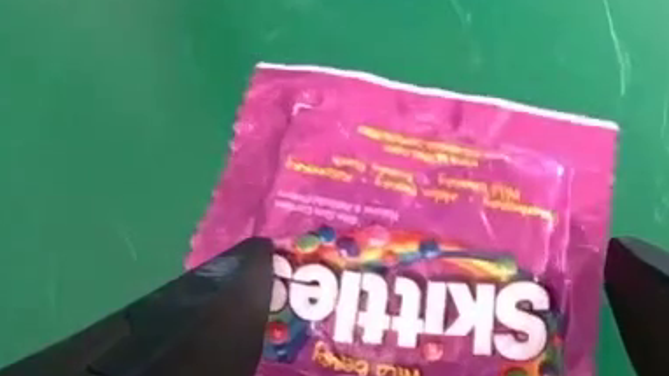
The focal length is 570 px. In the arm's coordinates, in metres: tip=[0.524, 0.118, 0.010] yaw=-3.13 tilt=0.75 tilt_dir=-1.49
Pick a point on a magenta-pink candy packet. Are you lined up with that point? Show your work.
Magenta-pink candy packet: pixel (429, 271)
Going straight down, the gripper lands at: (453, 269)
Gap right in the image ≈ -0.004 m
Gap up in the image ≈ -0.001 m
Image right, in the arm's axes = (cos(yaw), sin(yaw)) = (cos(-3.13), sin(-3.13)) = (-1.000, -0.012)
Image up, in the arm's axes = (-sin(yaw), cos(yaw)) = (0.012, -1.000)
Move = gap right × image right + gap up × image up = -0.004 × (-1.000, -0.012) + (-0.001) × (0.012, -1.000) = (0.004, 0.001) m
Target = tip + move = (0.524, 0.118) + (0.004, 0.001) = (0.528, 0.119) m
Distance to move = √(0.004² + 0.001²) = 0.004 m
Lined up (within 0.02 m)? 0.004 < 0.02, so yes
